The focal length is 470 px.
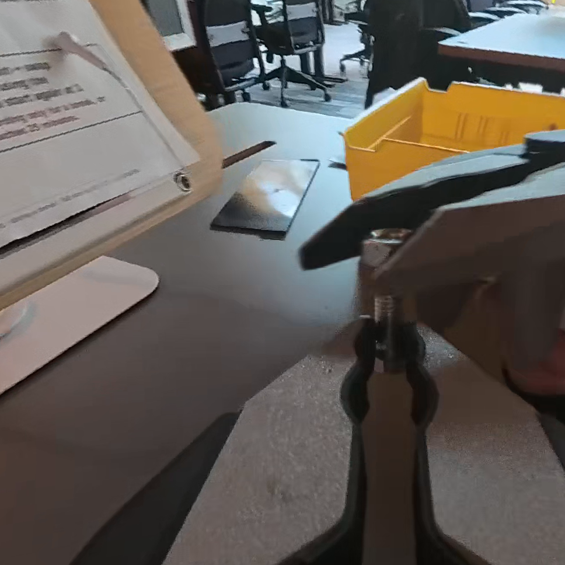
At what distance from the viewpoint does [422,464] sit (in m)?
0.076

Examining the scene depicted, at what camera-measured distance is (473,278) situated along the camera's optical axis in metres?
0.111

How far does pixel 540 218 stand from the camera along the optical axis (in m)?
0.110

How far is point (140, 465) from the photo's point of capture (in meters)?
0.255

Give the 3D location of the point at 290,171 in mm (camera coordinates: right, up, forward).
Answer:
(19, 126, 605)

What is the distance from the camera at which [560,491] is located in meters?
0.065

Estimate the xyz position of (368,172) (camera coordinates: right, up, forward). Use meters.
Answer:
(0.069, 0.080, 0.369)

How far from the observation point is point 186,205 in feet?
1.157

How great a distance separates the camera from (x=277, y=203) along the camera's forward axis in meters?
0.528

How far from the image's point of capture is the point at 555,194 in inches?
4.43

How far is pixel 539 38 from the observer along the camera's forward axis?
1.690 metres

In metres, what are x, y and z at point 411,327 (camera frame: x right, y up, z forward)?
(0.035, -0.012, 0.121)
